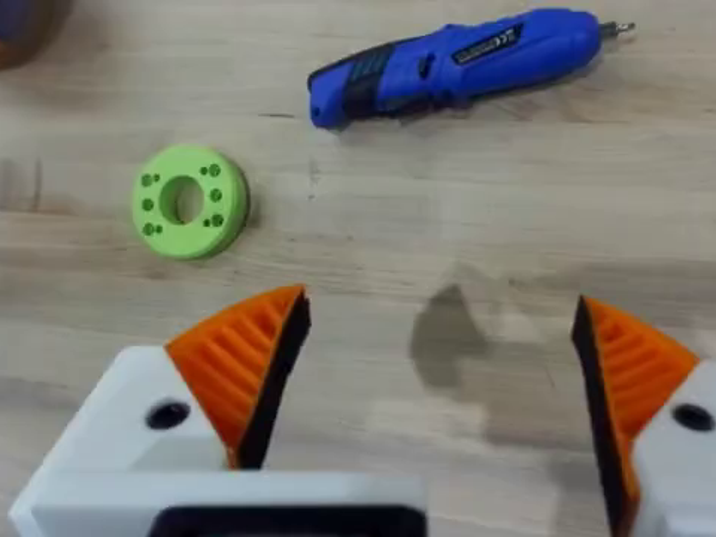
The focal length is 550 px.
The span of the disc from edge to edge is 9.1 centimeters.
The estimated distance from the screwdriver @ (449, 67) to the disc @ (191, 200) is 22.7 centimeters.
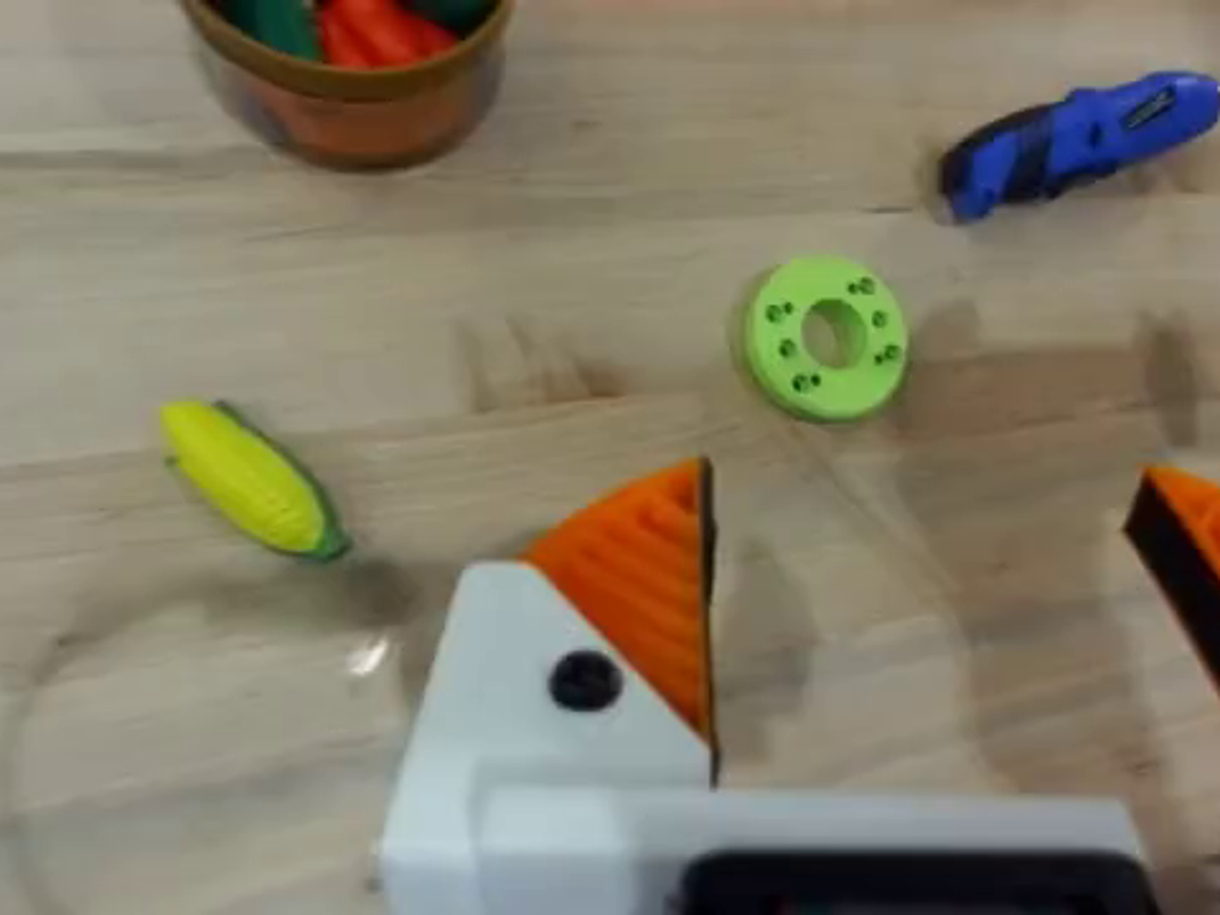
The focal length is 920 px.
The span of the yellow vegetable from edge to edge is 3.7 centimeters.
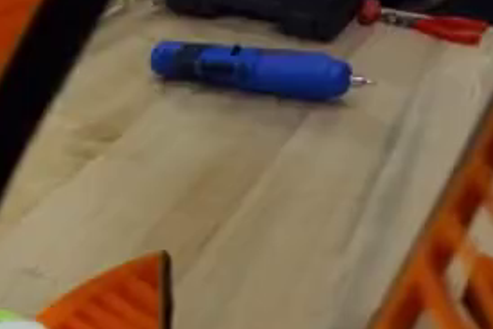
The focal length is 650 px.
The span of the screwdriver from edge to edge is 4.5 centimeters.
